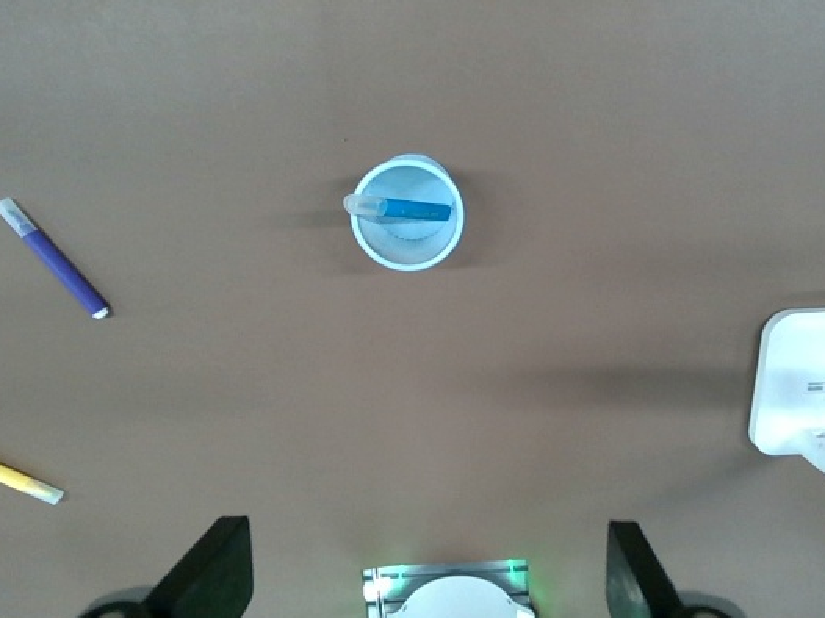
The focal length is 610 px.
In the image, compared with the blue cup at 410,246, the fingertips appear lower.
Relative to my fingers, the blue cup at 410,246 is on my left.
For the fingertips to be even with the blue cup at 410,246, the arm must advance 40.7 cm.
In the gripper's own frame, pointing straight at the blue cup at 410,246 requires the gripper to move up.
